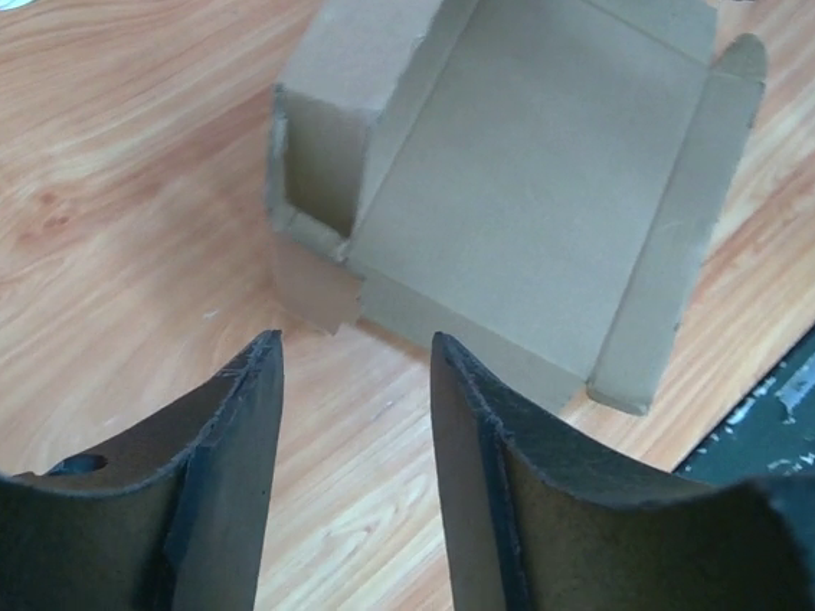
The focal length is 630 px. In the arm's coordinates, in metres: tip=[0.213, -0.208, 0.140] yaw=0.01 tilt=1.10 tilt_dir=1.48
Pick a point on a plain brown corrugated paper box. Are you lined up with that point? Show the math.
Plain brown corrugated paper box: pixel (517, 192)
Spot straight below the gripper: (296, 366)
Error right in the picture ≈ 0.110 m
Error up in the picture ≈ 0.090 m
Picture right, in the arm's axes = (cos(yaw), sin(yaw)) = (cos(0.01), sin(0.01)) = (1.000, 0.010)
Picture up, in the arm's axes = (-sin(yaw), cos(yaw)) = (-0.010, 1.000)
Move = error right × picture right + error up × picture up = 0.110 × (1.000, 0.010) + 0.090 × (-0.010, 1.000) = (0.109, 0.091) m
Goal = tip + move = (0.213, -0.208) + (0.109, 0.091) = (0.322, -0.117) m
Distance to move = √(0.109² + 0.091²) = 0.142 m
Lined up (within 0.02 m)? 0.142 ≥ 0.02, so no
